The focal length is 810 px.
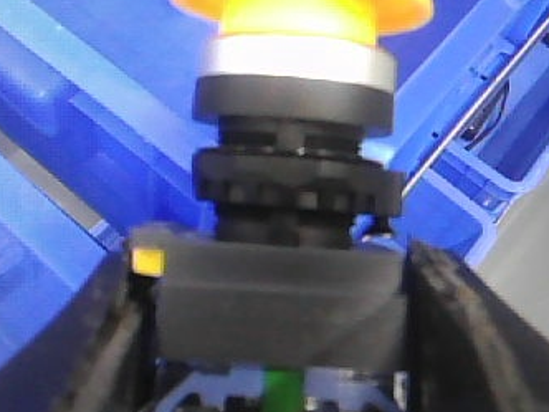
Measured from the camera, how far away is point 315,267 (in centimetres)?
10.3

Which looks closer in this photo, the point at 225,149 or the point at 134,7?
the point at 225,149

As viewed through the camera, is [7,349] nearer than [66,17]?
Yes

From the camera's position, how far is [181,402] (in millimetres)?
111

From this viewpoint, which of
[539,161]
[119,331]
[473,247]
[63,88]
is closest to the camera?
[119,331]

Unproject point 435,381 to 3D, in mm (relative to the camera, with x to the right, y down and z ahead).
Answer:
(21, 22, 107)

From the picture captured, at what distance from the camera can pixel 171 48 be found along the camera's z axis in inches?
19.29

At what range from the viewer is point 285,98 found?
0.351 feet

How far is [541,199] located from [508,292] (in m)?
0.20

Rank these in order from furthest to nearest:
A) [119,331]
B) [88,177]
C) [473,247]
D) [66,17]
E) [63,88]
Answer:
[473,247] → [66,17] → [88,177] → [63,88] → [119,331]

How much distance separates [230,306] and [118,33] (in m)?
0.41

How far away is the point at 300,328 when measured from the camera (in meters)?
0.10

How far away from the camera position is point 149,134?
0.27 m

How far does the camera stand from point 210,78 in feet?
0.37

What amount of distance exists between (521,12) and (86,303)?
0.956 feet

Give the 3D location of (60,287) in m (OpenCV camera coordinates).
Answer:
(-0.066, 0.025, 0.255)

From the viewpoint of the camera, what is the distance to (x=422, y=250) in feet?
0.38

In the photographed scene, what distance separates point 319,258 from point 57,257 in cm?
16.4

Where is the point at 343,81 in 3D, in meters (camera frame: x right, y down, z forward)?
(0.009, -0.017, 0.107)

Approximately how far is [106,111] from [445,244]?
2.594ft

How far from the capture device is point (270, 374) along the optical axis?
0.344ft

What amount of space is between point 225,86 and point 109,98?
172mm
